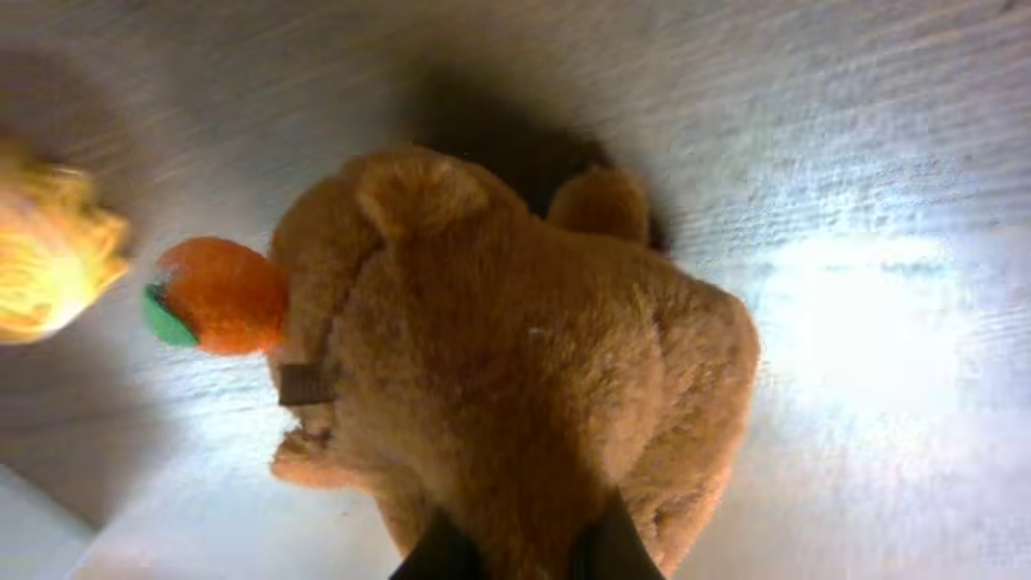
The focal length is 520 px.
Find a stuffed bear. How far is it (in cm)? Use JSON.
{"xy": [516, 371], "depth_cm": 7.2}
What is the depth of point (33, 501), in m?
0.232
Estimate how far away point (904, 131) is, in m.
0.126
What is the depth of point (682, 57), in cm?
12.0
